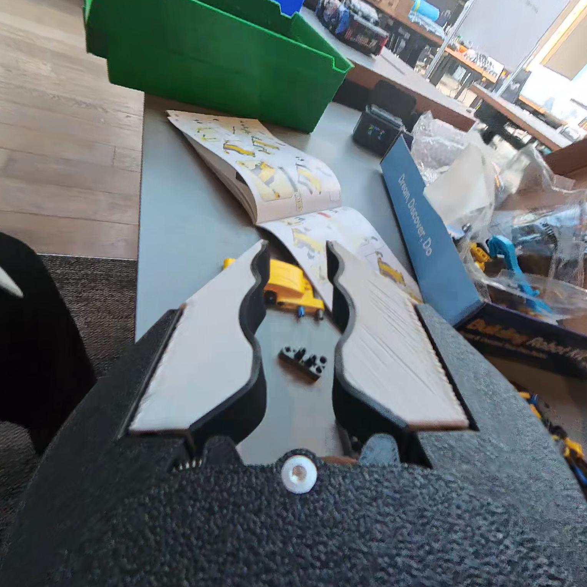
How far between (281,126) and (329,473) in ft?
1.539

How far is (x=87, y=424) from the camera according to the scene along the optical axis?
66 millimetres

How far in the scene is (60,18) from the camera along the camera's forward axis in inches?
73.99

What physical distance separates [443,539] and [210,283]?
0.087 metres

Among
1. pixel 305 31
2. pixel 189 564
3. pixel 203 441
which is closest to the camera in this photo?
pixel 189 564

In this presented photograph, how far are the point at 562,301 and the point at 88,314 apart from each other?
987 millimetres

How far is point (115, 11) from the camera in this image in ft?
0.903

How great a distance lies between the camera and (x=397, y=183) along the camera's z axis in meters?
0.407

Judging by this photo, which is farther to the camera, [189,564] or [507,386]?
[507,386]

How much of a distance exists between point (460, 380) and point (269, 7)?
61.3 centimetres

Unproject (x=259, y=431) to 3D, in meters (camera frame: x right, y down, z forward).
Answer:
(-0.018, 0.075, 0.175)

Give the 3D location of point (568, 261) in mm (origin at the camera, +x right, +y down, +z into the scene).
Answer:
(244, -29, 267)

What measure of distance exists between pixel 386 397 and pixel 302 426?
129 millimetres

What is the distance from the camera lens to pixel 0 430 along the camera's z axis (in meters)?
0.665

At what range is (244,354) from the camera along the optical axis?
80 millimetres

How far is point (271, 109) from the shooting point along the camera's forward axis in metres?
0.405

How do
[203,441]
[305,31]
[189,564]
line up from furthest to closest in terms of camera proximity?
[305,31]
[203,441]
[189,564]

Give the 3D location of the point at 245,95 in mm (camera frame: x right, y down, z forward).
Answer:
(-59, -251, 379)

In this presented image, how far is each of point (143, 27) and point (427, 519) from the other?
41.5 centimetres

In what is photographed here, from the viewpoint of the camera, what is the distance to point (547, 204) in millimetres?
265

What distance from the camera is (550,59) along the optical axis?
447.1cm

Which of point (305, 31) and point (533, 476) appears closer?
point (533, 476)

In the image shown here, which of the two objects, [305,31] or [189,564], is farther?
[305,31]
